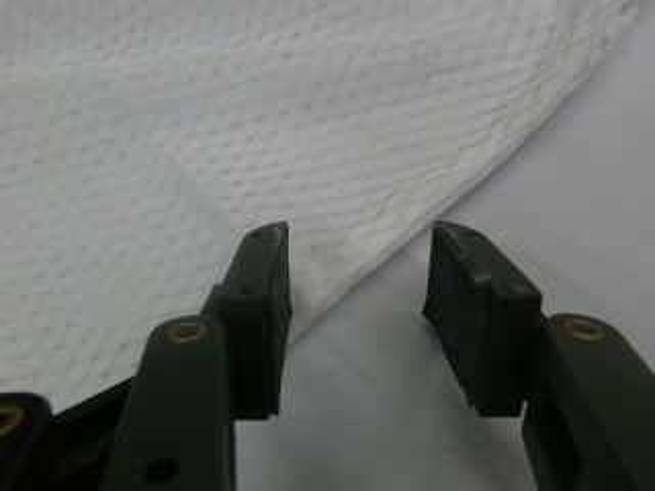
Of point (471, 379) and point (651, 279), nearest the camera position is point (471, 379).
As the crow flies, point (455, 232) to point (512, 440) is 4.8 centimeters.
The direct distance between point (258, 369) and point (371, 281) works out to 5.2 centimeters.
